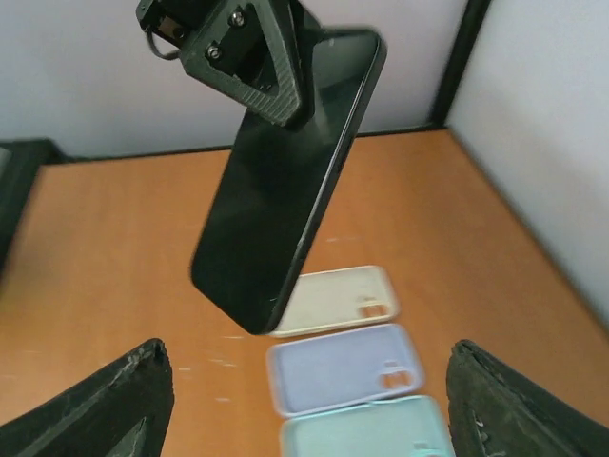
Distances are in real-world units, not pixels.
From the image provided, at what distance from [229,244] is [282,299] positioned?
0.043 m

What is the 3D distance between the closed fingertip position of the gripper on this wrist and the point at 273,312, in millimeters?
69

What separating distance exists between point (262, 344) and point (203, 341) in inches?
2.57

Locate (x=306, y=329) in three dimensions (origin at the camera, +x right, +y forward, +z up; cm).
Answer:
(0.3, 41.9, -11.6)

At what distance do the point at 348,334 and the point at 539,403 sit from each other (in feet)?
1.210

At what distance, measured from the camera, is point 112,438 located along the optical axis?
70 mm

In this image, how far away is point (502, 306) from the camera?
1.508ft

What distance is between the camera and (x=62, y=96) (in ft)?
1.946

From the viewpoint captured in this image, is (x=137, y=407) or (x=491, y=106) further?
(x=491, y=106)

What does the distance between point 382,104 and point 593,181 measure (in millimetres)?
388

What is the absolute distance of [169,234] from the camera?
508 mm

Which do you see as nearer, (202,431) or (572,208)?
(202,431)

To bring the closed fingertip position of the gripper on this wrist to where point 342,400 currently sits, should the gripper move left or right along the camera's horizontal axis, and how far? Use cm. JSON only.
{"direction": "right", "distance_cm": 3.7}

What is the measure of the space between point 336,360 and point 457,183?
1.212 ft

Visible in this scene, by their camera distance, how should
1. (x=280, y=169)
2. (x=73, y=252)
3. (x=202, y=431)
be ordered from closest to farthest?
(x=280, y=169) < (x=202, y=431) < (x=73, y=252)

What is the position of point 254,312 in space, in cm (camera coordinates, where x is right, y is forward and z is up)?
(-2.2, 16.8, -3.9)

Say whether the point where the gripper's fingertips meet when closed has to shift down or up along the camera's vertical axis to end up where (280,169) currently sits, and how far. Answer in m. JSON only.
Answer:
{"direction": "up", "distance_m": 0.059}

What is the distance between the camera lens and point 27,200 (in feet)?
1.757

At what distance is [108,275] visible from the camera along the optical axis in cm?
46.0

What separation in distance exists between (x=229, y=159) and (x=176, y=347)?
0.284 m

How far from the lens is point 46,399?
0.363 m

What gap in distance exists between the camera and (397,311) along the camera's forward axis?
17.63 inches

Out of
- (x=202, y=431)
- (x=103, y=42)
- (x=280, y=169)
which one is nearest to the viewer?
(x=280, y=169)

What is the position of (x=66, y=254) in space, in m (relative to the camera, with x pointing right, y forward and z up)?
(-0.308, 0.477, -0.036)

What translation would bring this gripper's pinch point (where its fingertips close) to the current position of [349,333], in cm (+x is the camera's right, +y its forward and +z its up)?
(5.0, 32.5, -8.8)

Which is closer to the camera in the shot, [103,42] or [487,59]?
[103,42]

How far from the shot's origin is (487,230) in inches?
21.37
